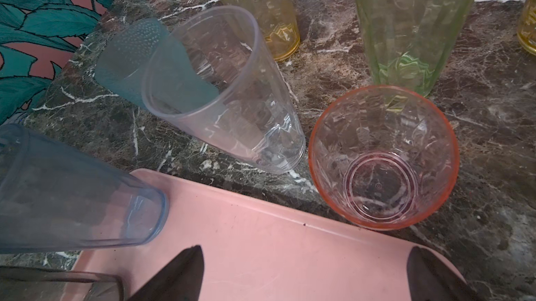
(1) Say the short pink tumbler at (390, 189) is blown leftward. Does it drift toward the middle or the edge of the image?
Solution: The middle.
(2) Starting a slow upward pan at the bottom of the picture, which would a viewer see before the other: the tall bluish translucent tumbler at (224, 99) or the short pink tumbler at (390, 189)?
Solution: The short pink tumbler.
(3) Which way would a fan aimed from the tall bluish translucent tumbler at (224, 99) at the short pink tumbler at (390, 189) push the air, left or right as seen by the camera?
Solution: Right.
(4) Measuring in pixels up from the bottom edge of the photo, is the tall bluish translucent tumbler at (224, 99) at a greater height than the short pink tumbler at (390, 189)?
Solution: Yes.
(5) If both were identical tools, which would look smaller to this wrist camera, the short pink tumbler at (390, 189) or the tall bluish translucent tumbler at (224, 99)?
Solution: The short pink tumbler.
